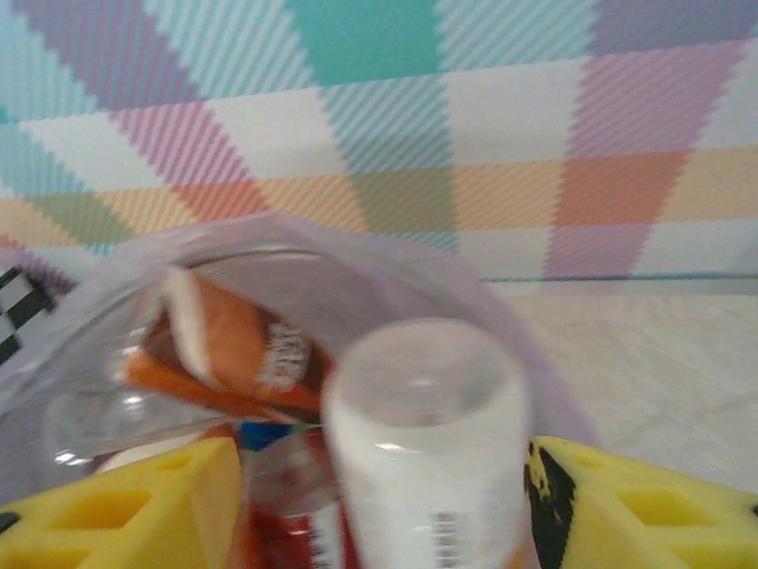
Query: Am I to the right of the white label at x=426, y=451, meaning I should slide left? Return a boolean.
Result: False
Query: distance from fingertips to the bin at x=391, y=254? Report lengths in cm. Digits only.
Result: 12.2
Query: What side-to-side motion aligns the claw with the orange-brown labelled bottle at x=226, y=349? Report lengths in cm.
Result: left: 6.8
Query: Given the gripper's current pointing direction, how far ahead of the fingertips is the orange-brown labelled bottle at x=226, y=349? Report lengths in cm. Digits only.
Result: 10.7
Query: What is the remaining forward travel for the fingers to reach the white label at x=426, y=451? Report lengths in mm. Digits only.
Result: 31
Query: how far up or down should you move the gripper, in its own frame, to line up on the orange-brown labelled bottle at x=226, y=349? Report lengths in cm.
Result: down: 4.5
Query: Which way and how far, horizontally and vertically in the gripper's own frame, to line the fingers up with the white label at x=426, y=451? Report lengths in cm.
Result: right: 1.4, down: 2.9
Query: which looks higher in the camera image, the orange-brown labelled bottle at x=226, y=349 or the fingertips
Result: The orange-brown labelled bottle at x=226, y=349
